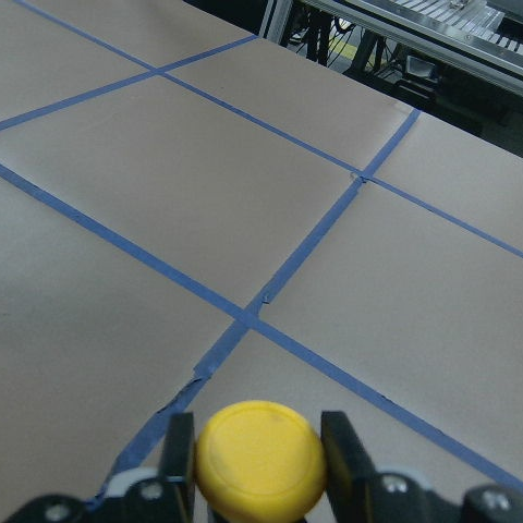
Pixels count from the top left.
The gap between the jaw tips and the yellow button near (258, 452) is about 2 cm.
